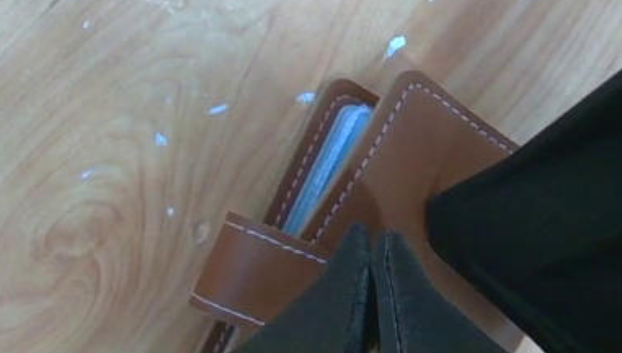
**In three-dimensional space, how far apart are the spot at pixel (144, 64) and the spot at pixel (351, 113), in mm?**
47 mm

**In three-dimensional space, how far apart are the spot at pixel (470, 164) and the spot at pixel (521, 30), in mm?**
48 mm

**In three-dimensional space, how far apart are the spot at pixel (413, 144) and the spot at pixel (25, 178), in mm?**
82 mm

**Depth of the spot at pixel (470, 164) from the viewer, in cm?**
16.2 cm

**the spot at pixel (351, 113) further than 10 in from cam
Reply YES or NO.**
NO

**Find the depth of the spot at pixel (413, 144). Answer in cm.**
15.7 cm

